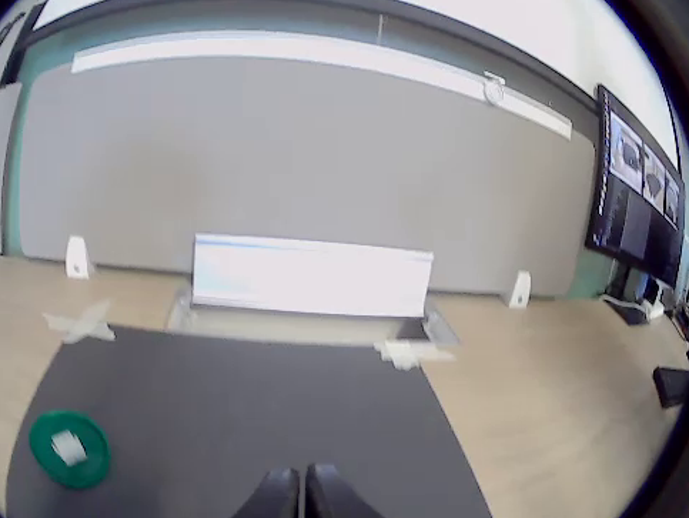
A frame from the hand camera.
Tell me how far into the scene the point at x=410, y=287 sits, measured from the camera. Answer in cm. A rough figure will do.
54 cm.
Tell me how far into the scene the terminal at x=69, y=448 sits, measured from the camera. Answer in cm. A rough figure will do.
18 cm.
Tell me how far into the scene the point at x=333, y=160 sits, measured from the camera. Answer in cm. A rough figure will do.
49 cm.
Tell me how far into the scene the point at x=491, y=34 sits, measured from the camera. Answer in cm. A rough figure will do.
49 cm.
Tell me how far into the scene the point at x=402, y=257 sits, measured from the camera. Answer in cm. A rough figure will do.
53 cm.
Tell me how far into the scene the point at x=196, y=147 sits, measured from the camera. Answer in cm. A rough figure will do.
45 cm.
